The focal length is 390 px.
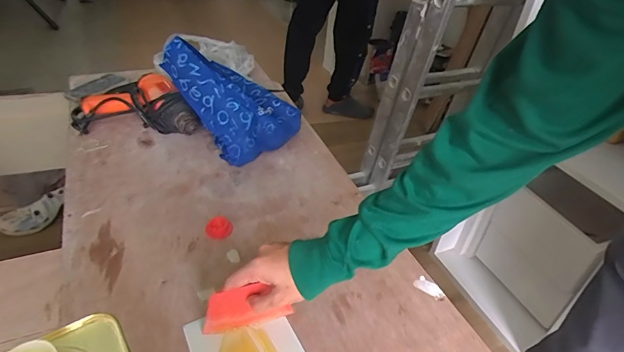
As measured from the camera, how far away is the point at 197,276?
1.874ft

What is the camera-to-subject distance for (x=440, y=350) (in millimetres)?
499

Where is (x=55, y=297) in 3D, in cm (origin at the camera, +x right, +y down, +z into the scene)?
(-35.0, 16.5, 53.5)

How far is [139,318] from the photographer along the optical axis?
1.664 ft

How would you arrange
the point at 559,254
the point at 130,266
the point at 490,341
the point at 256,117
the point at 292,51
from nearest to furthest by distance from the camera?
the point at 130,266
the point at 256,117
the point at 490,341
the point at 559,254
the point at 292,51

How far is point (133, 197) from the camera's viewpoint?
686 millimetres

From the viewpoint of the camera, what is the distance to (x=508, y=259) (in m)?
1.167

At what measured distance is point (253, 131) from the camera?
74.5cm

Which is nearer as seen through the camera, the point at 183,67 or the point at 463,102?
the point at 183,67

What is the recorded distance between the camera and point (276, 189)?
2.373 feet

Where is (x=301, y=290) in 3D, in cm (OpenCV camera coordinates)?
(-1.1, 12.5, 43.1)

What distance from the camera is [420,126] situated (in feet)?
6.224

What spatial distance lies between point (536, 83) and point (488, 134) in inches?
2.28

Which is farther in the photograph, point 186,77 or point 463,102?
point 463,102

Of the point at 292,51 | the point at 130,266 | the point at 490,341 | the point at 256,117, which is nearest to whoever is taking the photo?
the point at 130,266

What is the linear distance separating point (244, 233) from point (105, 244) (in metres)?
0.210

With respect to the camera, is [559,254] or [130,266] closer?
[130,266]

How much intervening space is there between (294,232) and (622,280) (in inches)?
17.11

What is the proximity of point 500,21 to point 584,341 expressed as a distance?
1.003 m

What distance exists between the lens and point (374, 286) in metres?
0.570

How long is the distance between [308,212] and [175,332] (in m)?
0.284

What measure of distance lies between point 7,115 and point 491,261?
1.321 meters

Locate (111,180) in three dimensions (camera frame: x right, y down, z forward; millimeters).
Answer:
(-364, 8, 712)
